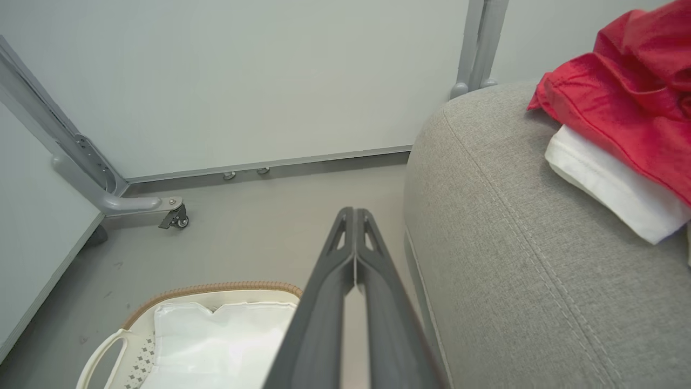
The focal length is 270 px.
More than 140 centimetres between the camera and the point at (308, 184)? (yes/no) No.
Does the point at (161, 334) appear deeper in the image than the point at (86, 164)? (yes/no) No.
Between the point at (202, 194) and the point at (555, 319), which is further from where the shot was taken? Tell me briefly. The point at (202, 194) is further away.
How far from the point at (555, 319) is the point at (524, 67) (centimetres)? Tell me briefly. Roughly 62.2 centimetres in a straight line.
